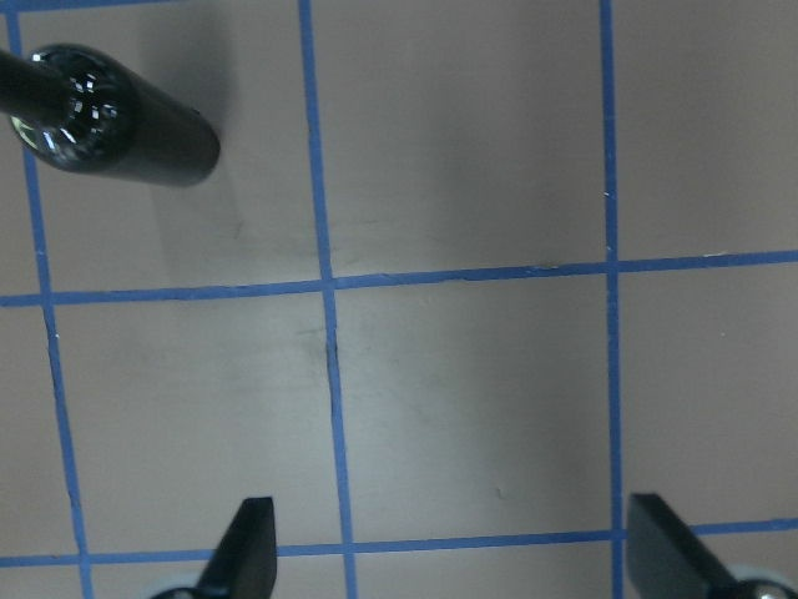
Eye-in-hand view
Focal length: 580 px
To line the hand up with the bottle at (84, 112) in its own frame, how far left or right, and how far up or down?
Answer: You'd move 7.1 in left and 5.6 in up.
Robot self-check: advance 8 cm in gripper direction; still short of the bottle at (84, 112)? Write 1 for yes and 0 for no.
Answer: 1
